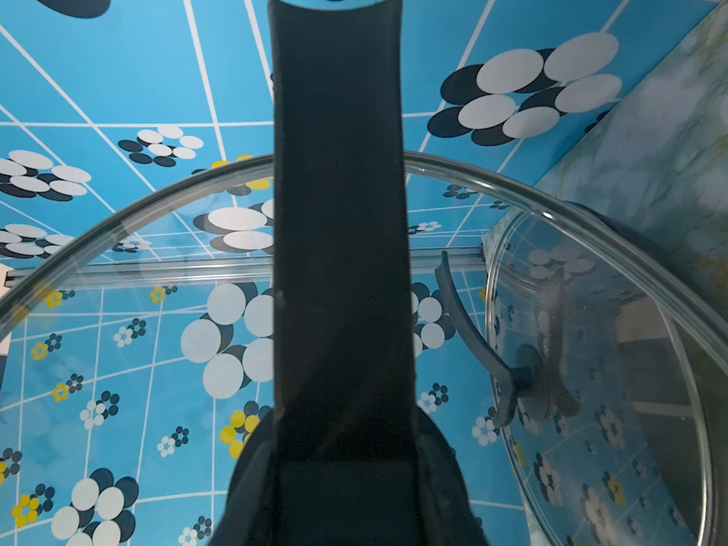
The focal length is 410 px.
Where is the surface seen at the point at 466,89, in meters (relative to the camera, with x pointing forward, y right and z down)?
(0.385, 0.097, -0.165)

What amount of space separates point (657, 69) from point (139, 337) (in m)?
0.882

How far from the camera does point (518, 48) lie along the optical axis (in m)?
0.340

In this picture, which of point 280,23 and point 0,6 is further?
point 0,6

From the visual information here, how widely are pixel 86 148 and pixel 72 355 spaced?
0.526m

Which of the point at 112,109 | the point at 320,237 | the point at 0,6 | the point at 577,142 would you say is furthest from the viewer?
the point at 577,142

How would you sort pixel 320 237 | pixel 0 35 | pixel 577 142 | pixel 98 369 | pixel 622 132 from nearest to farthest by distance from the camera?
pixel 320 237 < pixel 0 35 < pixel 622 132 < pixel 577 142 < pixel 98 369

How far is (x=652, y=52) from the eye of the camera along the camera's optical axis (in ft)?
1.167

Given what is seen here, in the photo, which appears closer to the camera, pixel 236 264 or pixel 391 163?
pixel 391 163

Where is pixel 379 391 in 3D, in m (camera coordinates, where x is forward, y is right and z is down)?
(0.090, 0.003, 0.023)

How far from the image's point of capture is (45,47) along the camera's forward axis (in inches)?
11.44

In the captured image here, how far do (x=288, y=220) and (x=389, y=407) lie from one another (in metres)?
0.044

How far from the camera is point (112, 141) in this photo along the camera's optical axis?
421 mm

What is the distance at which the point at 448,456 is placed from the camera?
0.093m

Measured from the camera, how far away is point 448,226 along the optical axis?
705 millimetres

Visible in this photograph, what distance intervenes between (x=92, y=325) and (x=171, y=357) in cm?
18.4

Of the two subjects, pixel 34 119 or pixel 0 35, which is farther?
pixel 34 119

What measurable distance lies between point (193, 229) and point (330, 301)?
2.182ft

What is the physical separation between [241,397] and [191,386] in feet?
0.339

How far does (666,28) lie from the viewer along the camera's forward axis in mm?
330

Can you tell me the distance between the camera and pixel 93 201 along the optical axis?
0.560 m

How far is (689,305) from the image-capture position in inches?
6.02

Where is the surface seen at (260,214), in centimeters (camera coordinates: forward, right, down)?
(63.9, -16.9, -9.1)
